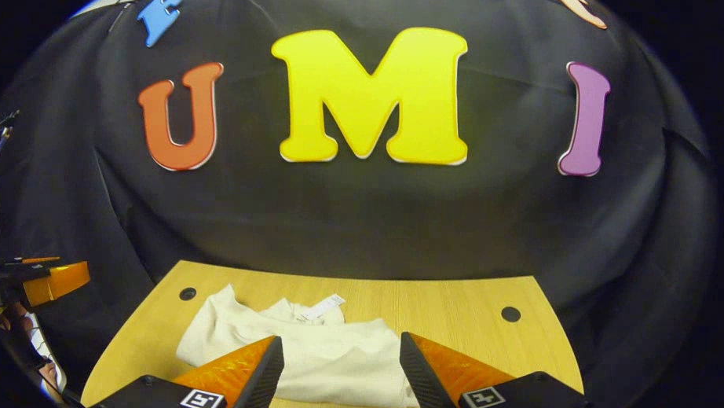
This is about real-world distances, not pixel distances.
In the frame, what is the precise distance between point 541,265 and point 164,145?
1.042 m

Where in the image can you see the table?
[451, 305]

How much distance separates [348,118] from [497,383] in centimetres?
44.9

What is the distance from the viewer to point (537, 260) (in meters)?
0.553

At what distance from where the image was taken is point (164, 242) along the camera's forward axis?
2.005 ft

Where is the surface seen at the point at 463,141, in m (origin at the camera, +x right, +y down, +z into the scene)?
(0.189, -0.134, 0.427)

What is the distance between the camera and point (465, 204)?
19.40 inches

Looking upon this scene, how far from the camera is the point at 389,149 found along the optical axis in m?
0.451

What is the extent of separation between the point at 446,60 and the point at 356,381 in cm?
66.0

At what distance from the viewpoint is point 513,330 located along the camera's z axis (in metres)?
0.439

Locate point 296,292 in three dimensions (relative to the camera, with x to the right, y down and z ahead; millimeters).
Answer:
(-164, 253, 583)

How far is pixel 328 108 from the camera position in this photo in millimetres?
418

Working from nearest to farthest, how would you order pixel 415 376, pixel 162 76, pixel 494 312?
1. pixel 415 376
2. pixel 162 76
3. pixel 494 312

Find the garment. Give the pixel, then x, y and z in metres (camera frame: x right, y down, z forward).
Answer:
(325, 361), at (-0.064, 0.336, 0.386)

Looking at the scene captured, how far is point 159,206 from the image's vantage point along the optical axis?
54.0 cm

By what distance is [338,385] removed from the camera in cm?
32.9

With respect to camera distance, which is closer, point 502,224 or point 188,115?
point 188,115

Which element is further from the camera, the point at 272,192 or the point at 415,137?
the point at 272,192

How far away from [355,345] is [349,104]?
0.517 m
